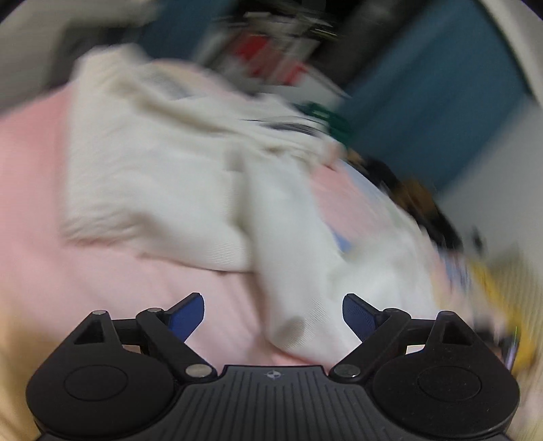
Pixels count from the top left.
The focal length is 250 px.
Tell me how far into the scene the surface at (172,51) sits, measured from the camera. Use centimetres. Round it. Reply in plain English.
Depth: 131 centimetres.
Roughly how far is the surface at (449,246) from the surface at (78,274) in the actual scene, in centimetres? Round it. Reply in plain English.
They're about 210 centimetres apart.
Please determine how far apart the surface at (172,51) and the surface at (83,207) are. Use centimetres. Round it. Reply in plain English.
Straight line: 181 centimetres.
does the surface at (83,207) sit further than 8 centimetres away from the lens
yes
